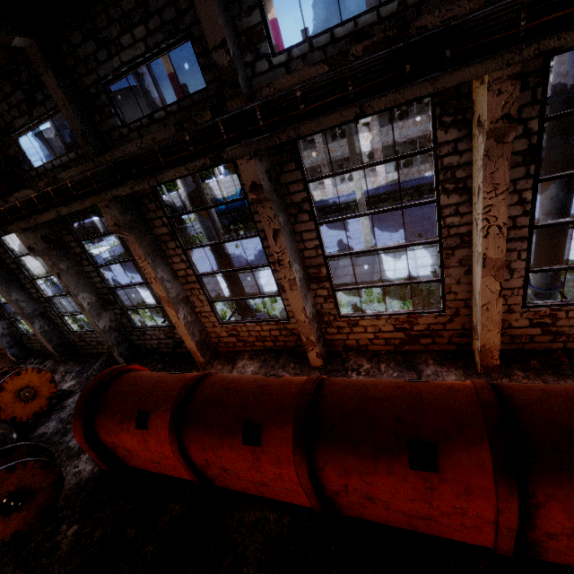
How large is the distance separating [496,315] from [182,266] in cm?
887

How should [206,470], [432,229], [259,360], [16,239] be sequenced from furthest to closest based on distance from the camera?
[16,239] → [432,229] → [259,360] → [206,470]

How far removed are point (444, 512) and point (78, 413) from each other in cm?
842

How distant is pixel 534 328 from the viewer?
7.11 metres

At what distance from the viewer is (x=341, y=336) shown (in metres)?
9.12

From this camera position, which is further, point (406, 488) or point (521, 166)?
point (521, 166)

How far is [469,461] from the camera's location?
4098mm

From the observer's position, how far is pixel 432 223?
17.3m

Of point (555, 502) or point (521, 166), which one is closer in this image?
point (555, 502)

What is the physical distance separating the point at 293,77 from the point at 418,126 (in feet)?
68.7

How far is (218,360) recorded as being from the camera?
10.9 meters

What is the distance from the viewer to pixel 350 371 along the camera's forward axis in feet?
28.0

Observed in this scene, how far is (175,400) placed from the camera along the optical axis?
259 inches

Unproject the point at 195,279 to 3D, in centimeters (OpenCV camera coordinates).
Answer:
(-309, -26, 973)

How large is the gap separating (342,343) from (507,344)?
438cm

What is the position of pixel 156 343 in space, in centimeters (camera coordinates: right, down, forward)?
(-566, 243, 1245)

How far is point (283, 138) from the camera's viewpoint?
18.5 feet

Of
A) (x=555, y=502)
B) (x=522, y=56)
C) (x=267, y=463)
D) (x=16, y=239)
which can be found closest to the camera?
(x=555, y=502)

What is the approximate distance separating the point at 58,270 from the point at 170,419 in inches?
313

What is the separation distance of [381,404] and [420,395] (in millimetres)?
663

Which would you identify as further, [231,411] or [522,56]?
[231,411]

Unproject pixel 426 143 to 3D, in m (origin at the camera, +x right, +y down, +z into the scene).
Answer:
(14.82, -15.20, 30.50)

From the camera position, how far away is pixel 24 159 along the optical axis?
9336 millimetres
